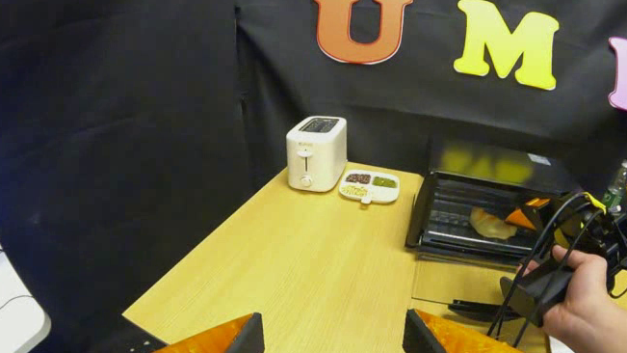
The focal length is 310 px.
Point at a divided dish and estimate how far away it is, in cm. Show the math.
Location: (370, 186)
Opposite edges: (337, 187), (398, 187)
Size in pixels = 398 − 337 = 61 px
Real size ≈ 14.8 cm
Depth = focal length × real size / size in pixels = 310 × 14.8 / 61 = 75.2 cm
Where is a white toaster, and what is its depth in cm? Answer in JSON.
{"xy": [316, 152], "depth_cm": 66.6}
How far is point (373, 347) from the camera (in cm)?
35.1
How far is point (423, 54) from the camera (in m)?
0.787
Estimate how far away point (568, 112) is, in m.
0.728
